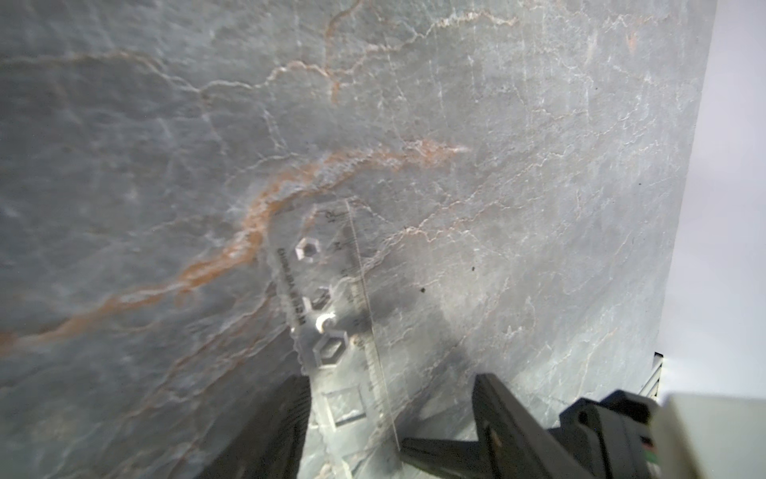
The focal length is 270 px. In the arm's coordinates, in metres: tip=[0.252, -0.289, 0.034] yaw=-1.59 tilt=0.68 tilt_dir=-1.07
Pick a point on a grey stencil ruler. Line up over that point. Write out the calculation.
Grey stencil ruler: pixel (349, 448)
Going straight down, the gripper lands at: (359, 362)
Error right in the picture: about -0.005 m
Error up in the picture: about -0.035 m
Picture right, in the arm's axes = (cos(yaw), sin(yaw)) = (cos(-1.59), sin(-1.59)) = (-0.019, -1.000)
Picture up, in the arm's axes = (-sin(yaw), cos(yaw)) = (1.000, -0.019)
Move = error right * picture right + error up * picture up = -0.005 * (-0.019, -1.000) + (-0.035) * (1.000, -0.019) = (-0.035, 0.006) m
Target = tip + move = (0.252, -0.289) + (-0.035, 0.006) = (0.217, -0.283) m
Distance to move = sqrt((-0.035)^2 + 0.006^2) = 0.036 m
Already lined up (within 0.02 m)? 0.036 >= 0.02, so no
